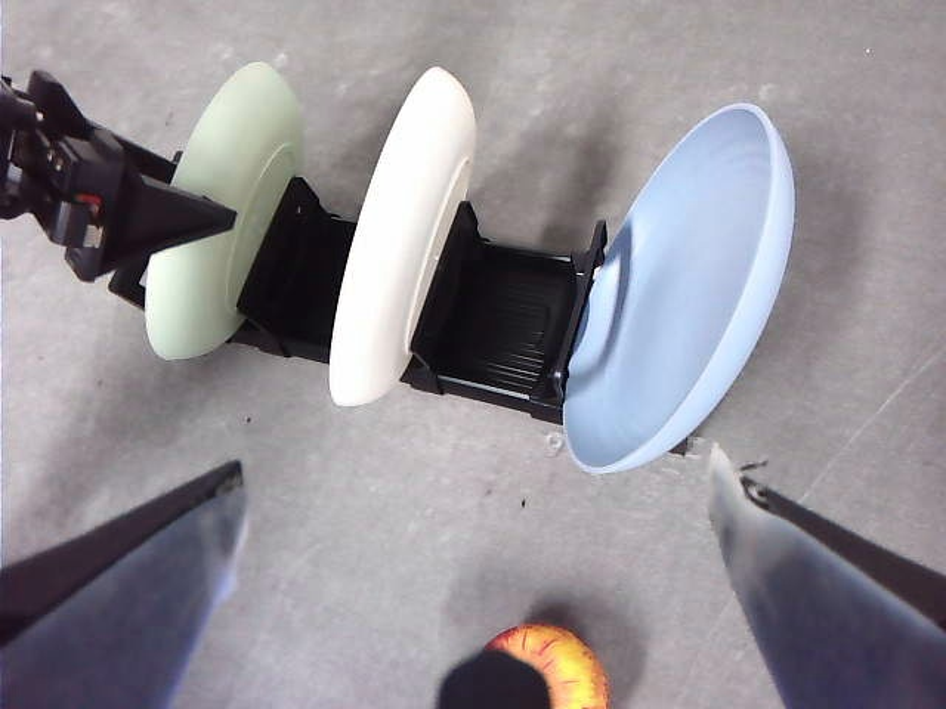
Lining up with the apple at <546, 668> — what's the left/right and up/down move for the gripper in millimeters? 31 millimeters to the right, 194 millimeters down.
The apple at <546, 668>: how far in front of the fingers, along the direction the hand points in millimeters? 137 millimeters.
